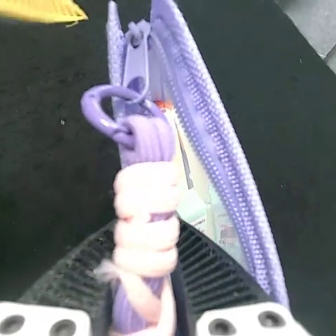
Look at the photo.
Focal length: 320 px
What distance is there between the slider near (134, 48) and the spot at (171, 230) (centimeters)? Answer: Somewhere around 7.7 cm.
What distance is there between the spot at (104, 141) and the spot at (86, 283) (centimeters)? Answer: Somewhere around 21.5 cm.
What distance is there between the spot at (274, 323) and the spot at (229, 84) (centimeters)? Answer: Somewhere around 32.1 cm.
What distance is there between the spot at (148, 181) and the spot at (243, 17) (centimeters)? Answer: Somewhere around 38.0 cm.
Pick the nearer of the slider near (134, 48) and the spot at (148, 181). Answer: The spot at (148, 181) is closer.
How far does the camera sit from the spot at (243, 17) (centimeters)? Answer: Depth: 40.7 cm.
The spot at (229, 84) is how far from the camera (centimeters)? Answer: The depth is 36.6 cm.
